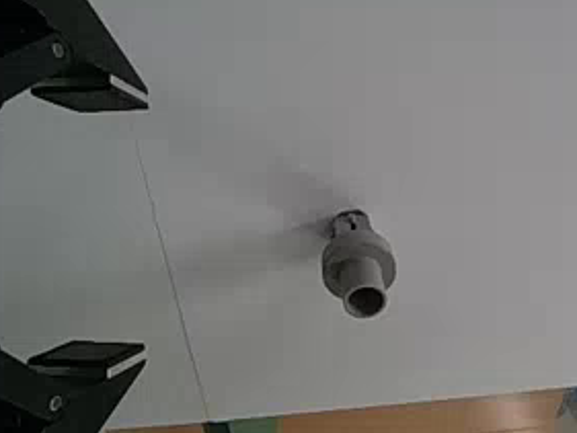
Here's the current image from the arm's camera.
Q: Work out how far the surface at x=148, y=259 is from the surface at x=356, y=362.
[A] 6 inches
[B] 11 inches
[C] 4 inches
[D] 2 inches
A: B
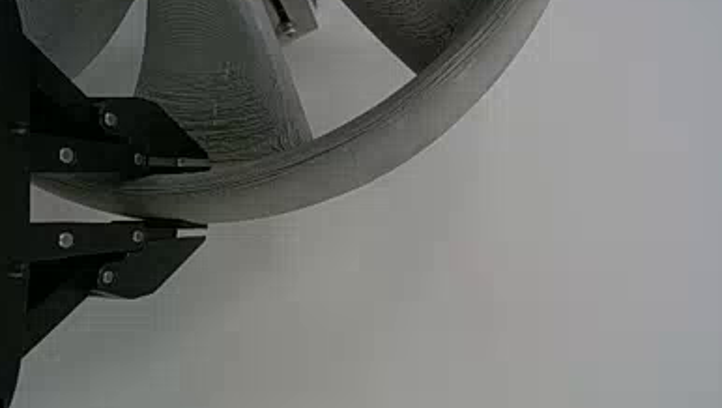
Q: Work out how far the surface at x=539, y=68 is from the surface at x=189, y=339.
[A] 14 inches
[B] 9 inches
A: B
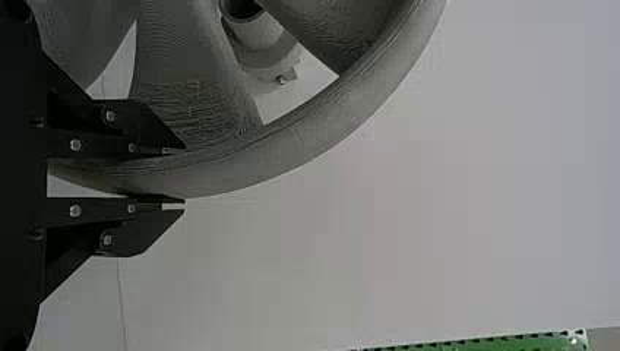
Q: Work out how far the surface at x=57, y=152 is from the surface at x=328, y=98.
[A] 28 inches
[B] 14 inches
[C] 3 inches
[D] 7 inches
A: C
